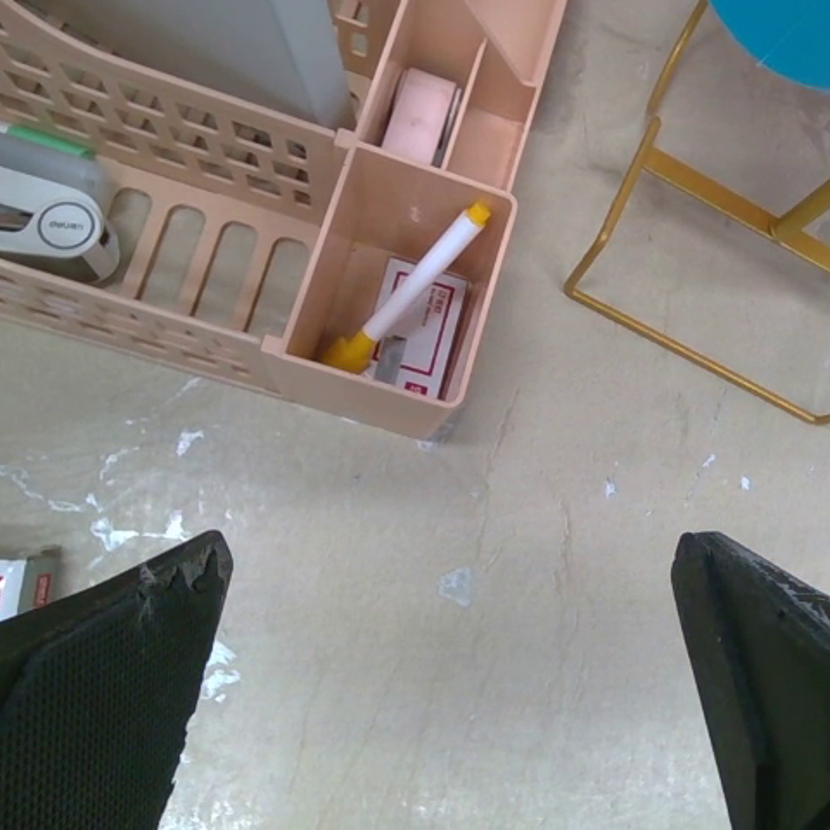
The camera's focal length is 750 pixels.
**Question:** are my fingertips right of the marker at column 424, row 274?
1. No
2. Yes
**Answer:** 2.

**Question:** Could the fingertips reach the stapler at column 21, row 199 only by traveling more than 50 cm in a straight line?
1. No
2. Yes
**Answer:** 1.

